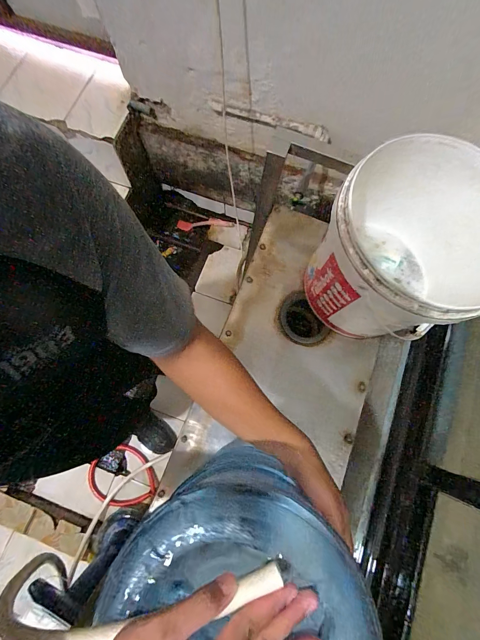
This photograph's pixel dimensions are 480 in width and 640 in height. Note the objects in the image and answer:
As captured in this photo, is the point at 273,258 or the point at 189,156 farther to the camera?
the point at 189,156

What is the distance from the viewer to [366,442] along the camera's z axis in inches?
28.72

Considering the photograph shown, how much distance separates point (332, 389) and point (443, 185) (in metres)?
0.47

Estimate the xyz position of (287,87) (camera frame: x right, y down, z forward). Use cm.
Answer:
(14.1, -69.0, 88.7)

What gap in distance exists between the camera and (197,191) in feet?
4.63

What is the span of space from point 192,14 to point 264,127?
0.35 m

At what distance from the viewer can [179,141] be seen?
1.19 meters

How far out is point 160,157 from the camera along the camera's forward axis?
50.66 inches

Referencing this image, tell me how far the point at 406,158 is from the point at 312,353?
1.411 ft

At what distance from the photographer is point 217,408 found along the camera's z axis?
418 millimetres

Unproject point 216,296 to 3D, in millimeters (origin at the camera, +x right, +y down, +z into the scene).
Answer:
(-116, -114, 1475)

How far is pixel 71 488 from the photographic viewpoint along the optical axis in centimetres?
124.5

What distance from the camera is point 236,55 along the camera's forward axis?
834 mm

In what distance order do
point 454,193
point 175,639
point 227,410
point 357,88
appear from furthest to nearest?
point 357,88, point 454,193, point 227,410, point 175,639

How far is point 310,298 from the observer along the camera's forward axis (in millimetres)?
712

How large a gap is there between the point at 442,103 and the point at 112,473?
1750 millimetres

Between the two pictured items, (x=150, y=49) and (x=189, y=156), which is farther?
(x=189, y=156)

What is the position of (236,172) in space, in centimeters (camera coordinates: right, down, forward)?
(-1.4, -60.2, 122.4)

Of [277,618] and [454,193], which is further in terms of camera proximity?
[454,193]

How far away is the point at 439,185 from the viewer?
1.854 ft

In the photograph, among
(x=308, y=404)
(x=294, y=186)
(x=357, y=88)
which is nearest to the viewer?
(x=308, y=404)

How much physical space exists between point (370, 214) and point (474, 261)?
0.758 feet

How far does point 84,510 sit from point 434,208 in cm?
155.4
